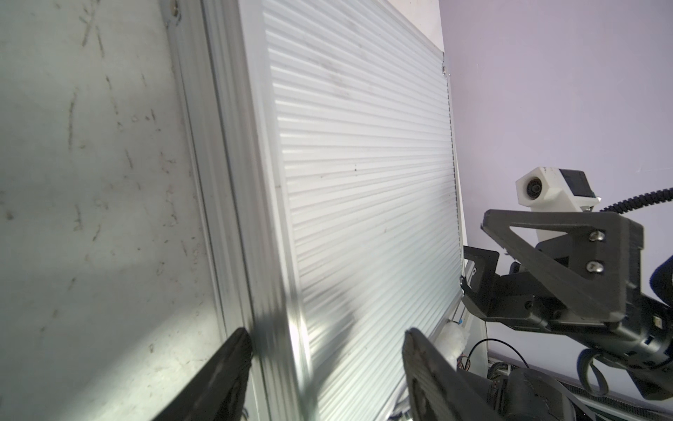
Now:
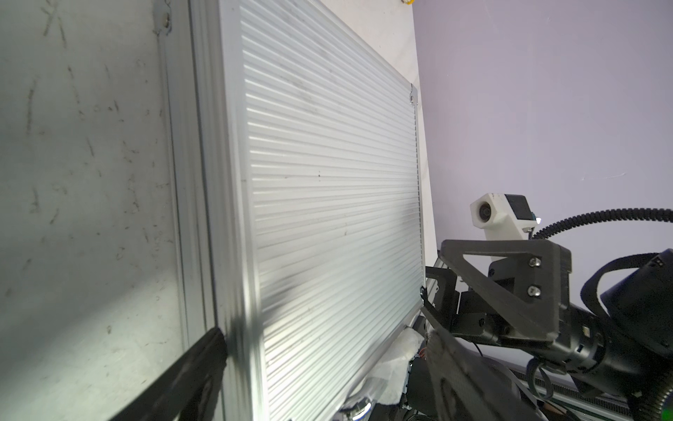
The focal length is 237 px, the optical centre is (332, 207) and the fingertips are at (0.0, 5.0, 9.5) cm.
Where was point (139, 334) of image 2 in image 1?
[180, 351]
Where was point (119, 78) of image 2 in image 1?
[155, 86]
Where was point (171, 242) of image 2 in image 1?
[205, 254]
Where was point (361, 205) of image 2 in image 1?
[398, 197]
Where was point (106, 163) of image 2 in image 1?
[145, 175]
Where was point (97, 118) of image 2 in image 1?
[135, 129]
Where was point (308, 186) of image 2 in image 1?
[344, 184]
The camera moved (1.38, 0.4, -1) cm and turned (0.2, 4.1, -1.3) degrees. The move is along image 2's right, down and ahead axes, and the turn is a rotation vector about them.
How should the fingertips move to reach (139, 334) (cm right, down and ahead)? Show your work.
Match in image 1: (180, 351)
Lens distortion: small
With the camera's turn undone = (180, 351) rotated by (-0.2, -4.1, 1.3) degrees = (151, 356)
Disparity in y = 356 - 334 = 22 px
Pixels from centre = 356 - 207 = 149 px
Depth = (focal length * move down - pixels from centre * move ahead) / disparity = (237 * 0.4 - 149 * (-1)) / 22 = (94.8 - (-149)) / 22 = 243.8 / 22 = 11.1 cm
Right of the camera ≈ -9.1 cm
Down from the camera ≈ 5.6 cm
Offset = (right, down, depth) - fingertips = (-9.1, 5.6, 11.1) - (0.0, 5.0, 9.5) = (-9.1, 0.6, 1.6) cm
Between the fingers? no
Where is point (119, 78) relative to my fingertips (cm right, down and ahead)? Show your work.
Match in image 1: (155, 86)
Lens distortion: small, but non-square pixels can throw off triangulation
Estimated depth ≈ 10.9 cm
Right of the camera ≈ -9.9 cm
Down from the camera ≈ -5.6 cm
Offset = (right, down, depth) - fingertips = (-9.9, -5.6, 10.9) - (0.0, 5.0, 9.5) = (-9.9, -10.6, 1.4) cm
Between the fingers? no
